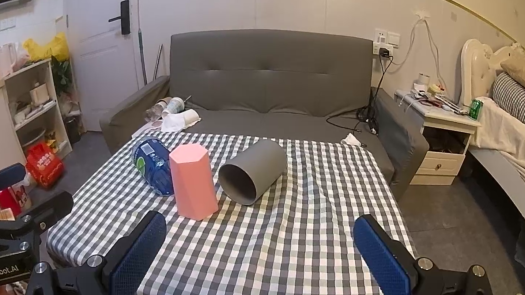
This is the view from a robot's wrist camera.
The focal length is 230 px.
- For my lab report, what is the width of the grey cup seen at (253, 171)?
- 6.8 cm.
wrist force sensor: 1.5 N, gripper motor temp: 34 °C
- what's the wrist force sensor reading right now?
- the wrist force sensor reads 1.5 N.
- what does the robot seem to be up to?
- it looks like it's getting ready to pick up or rearrange the things on the table.
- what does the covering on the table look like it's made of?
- fabric, probably woven cloth
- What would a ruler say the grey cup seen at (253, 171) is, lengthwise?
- 11.8 cm.
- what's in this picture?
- a small room with a grey sofa behind a table covered in a checkered cloth, with a pink container, a grey cylinder and a blue item on it, and robot grippers at the edges.
